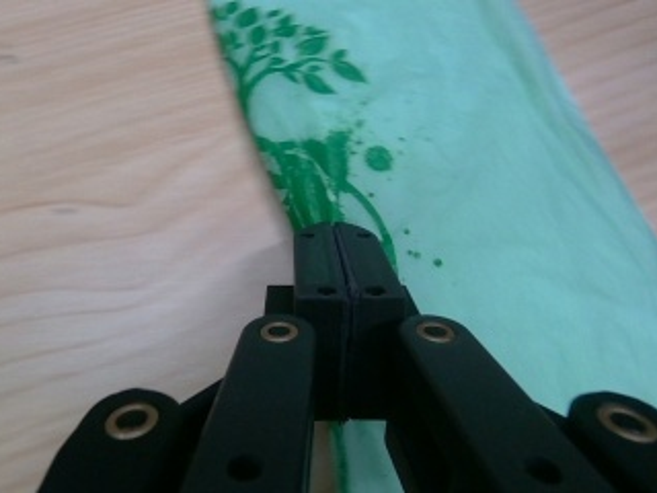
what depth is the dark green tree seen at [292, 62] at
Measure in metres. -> 0.144
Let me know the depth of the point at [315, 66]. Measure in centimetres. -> 14.4
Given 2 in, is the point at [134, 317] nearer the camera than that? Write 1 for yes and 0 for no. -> 0
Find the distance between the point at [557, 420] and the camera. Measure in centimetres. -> 6.3
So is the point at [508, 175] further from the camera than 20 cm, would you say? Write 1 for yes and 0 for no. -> 0
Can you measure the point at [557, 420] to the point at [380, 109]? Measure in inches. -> 4.0
